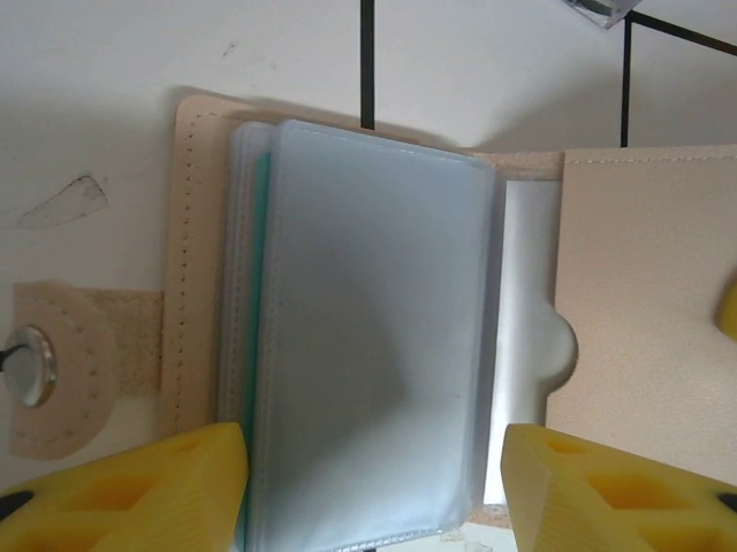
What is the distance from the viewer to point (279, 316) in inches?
3.76

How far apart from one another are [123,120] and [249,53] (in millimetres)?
31

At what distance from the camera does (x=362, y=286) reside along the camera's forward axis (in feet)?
0.34

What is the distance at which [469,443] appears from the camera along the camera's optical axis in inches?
4.76

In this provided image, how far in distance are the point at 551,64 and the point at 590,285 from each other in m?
0.07

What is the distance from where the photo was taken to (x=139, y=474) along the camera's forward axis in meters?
0.07

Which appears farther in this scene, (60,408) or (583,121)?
(583,121)

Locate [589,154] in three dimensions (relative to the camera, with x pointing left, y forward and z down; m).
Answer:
(-0.055, 0.111, -0.031)

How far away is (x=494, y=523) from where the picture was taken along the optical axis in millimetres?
136

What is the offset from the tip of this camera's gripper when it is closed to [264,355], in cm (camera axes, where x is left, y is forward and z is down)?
(2.3, 0.1, -1.8)

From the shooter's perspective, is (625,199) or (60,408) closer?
(60,408)

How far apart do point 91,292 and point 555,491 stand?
91 mm

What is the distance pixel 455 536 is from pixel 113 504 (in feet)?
0.33

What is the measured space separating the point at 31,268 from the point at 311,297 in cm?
5.3

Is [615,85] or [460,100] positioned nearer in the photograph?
[460,100]

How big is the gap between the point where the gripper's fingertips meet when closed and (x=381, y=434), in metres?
0.01

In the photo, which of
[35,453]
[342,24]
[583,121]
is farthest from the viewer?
[583,121]

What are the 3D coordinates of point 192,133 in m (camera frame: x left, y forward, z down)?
(0.036, 0.095, -0.030)

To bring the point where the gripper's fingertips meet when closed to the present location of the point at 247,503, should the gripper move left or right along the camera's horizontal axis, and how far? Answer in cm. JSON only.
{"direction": "left", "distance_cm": 2.7}

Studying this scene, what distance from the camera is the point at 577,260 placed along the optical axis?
11.4 centimetres

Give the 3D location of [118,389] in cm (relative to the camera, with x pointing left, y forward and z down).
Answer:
(5.0, 9.2, 2.2)

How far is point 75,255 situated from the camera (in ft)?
0.29

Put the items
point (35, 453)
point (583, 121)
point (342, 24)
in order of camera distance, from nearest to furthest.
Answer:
point (35, 453), point (342, 24), point (583, 121)

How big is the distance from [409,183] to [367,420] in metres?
0.06

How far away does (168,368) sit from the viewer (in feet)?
0.31

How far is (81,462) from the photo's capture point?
91 millimetres

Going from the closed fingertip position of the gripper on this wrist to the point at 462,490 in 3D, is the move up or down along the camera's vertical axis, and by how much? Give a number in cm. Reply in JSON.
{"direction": "down", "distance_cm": 2.2}
